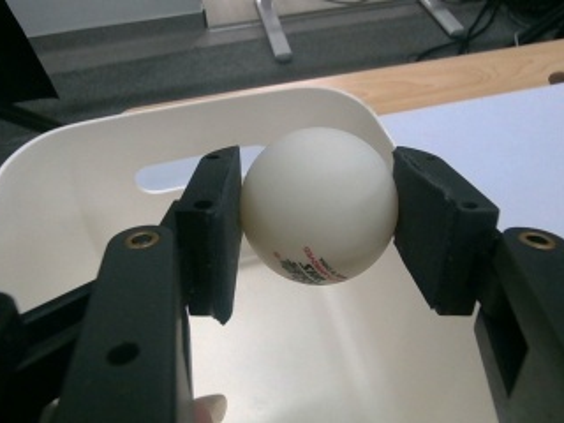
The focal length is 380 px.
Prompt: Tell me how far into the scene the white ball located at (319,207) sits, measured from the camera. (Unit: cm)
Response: 9.9 cm.

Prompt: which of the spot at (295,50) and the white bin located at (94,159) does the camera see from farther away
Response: The spot at (295,50).

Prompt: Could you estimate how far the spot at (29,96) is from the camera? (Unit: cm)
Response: 113.7 cm.

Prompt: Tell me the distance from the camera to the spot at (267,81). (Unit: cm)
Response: 150.0 cm.

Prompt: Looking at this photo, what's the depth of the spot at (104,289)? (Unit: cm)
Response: 6.4 cm.

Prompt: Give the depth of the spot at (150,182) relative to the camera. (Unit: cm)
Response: 35.3 cm.

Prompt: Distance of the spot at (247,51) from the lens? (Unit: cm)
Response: 160.9 cm.

